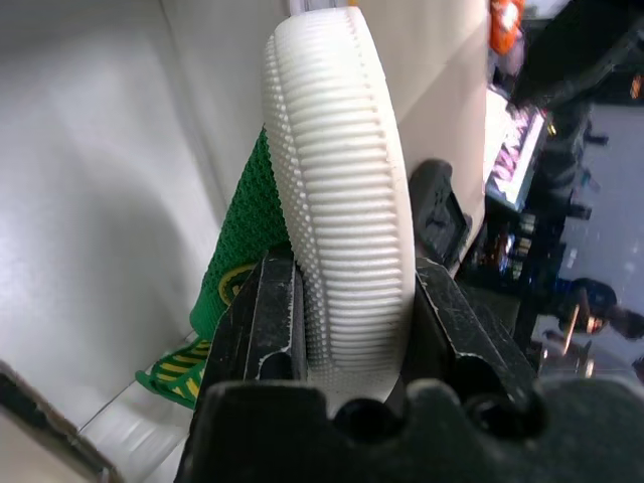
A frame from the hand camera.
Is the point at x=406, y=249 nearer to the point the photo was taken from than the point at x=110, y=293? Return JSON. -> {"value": true}
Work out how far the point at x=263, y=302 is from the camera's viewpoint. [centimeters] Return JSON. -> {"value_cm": 6.7}
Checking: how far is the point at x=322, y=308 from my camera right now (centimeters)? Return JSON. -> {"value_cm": 7.3}
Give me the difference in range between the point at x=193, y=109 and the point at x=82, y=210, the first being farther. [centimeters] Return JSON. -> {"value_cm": 3.2}
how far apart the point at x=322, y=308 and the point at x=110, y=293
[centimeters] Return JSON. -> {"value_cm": 13.7}
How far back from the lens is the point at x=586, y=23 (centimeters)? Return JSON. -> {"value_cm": 13.1}
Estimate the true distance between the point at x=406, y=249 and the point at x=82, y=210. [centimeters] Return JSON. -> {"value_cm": 14.3}
